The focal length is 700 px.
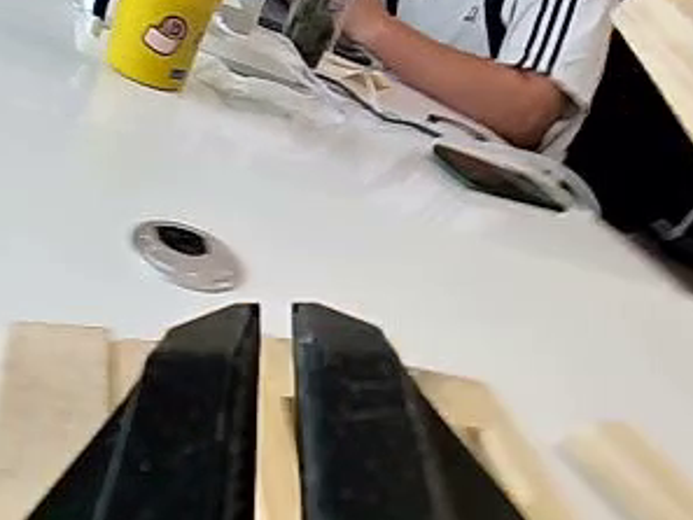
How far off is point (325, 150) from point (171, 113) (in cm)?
14.3

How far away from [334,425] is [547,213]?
0.715 m

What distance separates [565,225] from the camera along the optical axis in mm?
746

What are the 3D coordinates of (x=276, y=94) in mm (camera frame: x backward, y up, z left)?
(-676, 159, 68)

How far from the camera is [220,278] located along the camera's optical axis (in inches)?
12.90

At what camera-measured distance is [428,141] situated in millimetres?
787

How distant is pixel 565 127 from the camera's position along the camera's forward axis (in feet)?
3.509

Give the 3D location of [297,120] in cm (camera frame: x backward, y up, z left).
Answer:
(-63.6, 12.6, 4.5)

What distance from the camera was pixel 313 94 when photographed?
742 millimetres

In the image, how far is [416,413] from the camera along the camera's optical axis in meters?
0.069

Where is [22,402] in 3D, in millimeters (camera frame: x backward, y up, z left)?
(-184, -39, 89)

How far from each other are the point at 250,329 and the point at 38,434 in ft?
0.394

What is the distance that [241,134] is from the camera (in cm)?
53.4

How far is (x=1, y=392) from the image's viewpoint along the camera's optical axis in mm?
184

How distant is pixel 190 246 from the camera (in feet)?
1.117
